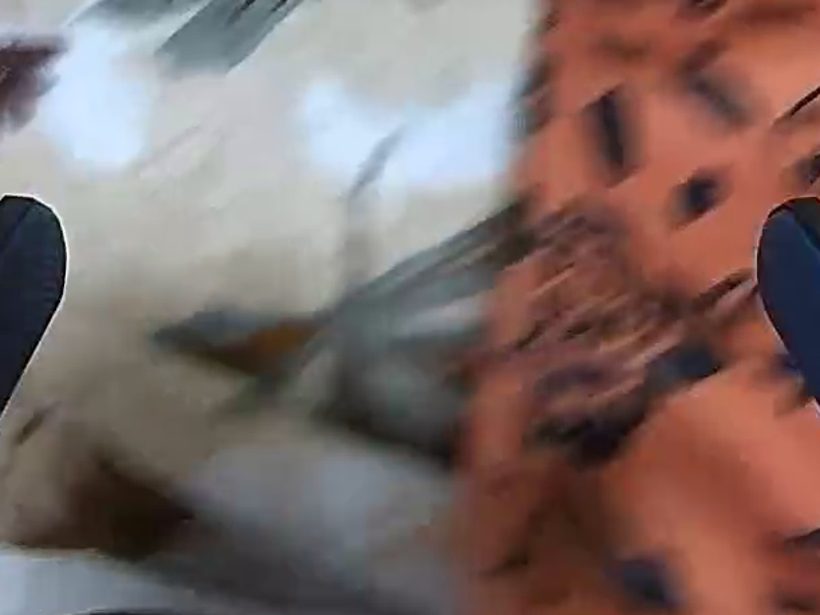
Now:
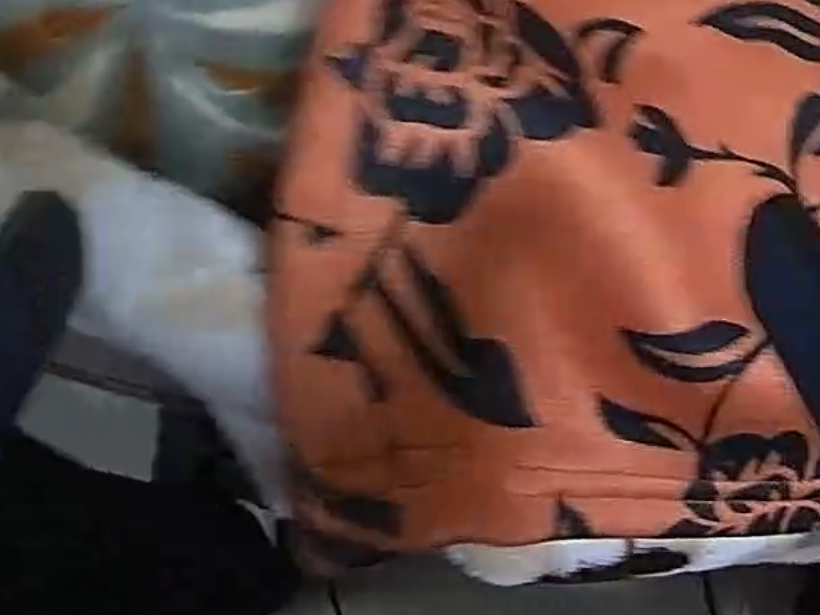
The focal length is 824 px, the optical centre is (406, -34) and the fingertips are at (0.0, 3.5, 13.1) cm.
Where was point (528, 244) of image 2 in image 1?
[678, 471]
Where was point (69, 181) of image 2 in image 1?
[302, 454]
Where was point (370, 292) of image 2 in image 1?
[541, 525]
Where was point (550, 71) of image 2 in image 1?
[689, 327]
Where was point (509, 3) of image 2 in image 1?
[650, 278]
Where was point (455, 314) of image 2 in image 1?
[615, 534]
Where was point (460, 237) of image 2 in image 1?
[616, 473]
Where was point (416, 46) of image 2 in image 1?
[569, 329]
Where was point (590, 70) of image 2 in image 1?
[727, 319]
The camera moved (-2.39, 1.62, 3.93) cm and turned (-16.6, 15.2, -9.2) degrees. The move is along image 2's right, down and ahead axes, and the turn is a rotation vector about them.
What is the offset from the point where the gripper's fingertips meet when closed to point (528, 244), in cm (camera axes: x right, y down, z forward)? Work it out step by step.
In image 1: (678, 471)
Lens distortion: too large to triangulate
Depth by eye ≈ 15.3 cm
Right of the camera ≈ 2.4 cm
Down from the camera ≈ 5.4 cm
Offset = (right, down, depth) - fingertips = (2.4, 5.4, 15.3) - (0.0, 3.5, 13.1) = (2.4, 1.9, 2.2) cm
If I closed now, would that point be between the fingertips? no
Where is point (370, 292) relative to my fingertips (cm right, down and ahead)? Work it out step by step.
In image 1: (541, 525)
Lens distortion: too large to triangulate
Depth by eye ≈ 14.1 cm
Right of the camera ≈ -0.7 cm
Down from the camera ≈ 5.9 cm
Offset = (right, down, depth) - fingertips = (-0.7, 5.9, 14.1) - (0.0, 3.5, 13.1) = (-0.7, 2.4, 1.0) cm
If I closed now, would that point be between the fingertips? no
